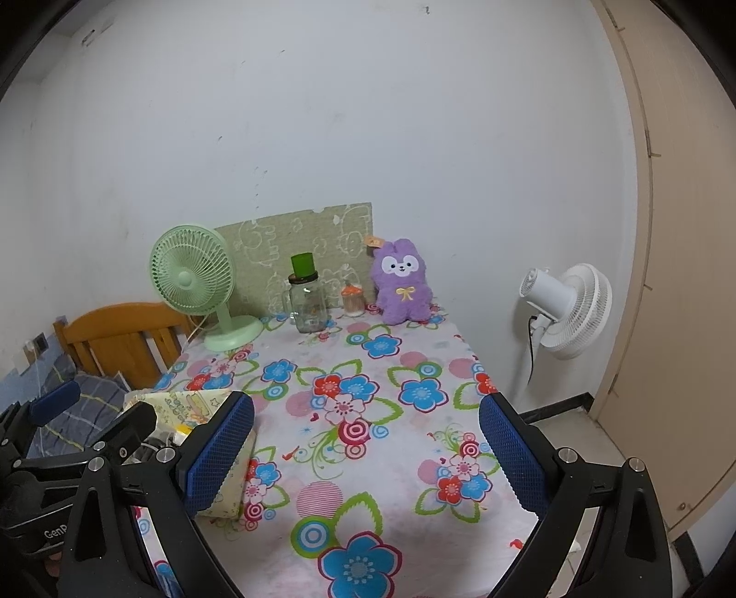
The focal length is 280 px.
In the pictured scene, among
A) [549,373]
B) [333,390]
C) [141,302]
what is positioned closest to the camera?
[333,390]

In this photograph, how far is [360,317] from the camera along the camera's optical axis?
732mm

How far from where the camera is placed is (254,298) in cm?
78.8

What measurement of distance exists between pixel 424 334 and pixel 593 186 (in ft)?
2.687

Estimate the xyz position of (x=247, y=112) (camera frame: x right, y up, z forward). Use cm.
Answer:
(-31.3, 53.7, 55.9)

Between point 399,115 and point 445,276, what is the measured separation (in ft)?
1.543

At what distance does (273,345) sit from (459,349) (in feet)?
1.378

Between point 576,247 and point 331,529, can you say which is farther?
point 576,247

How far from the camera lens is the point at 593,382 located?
104.6cm

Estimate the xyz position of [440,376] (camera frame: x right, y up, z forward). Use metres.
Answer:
(0.132, -0.107, 0.480)

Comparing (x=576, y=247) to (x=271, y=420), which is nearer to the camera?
(x=271, y=420)

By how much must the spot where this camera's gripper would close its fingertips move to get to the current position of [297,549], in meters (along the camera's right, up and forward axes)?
(-0.075, -0.217, 0.093)

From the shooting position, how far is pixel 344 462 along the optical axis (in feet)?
1.105

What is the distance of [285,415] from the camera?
1.406 ft

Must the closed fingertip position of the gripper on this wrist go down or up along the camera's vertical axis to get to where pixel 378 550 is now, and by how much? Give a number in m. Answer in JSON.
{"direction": "down", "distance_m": 0.209}

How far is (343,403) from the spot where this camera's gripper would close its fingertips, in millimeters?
337

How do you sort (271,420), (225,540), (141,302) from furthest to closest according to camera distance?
(141,302), (271,420), (225,540)

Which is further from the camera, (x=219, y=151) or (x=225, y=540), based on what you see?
(x=219, y=151)

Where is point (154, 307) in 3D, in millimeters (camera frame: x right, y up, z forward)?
(-682, 26, 732)

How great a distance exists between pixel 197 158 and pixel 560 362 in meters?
1.476

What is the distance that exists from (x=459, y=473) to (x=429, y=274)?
58.3cm

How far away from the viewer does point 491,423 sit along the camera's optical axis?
9.7 centimetres

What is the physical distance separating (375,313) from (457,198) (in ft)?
1.270

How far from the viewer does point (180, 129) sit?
0.547 metres

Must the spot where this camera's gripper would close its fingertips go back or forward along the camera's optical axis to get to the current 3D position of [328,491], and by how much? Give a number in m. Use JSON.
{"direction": "forward", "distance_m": 0.167}

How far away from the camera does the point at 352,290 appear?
697 mm

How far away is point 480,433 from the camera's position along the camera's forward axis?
1.144 ft
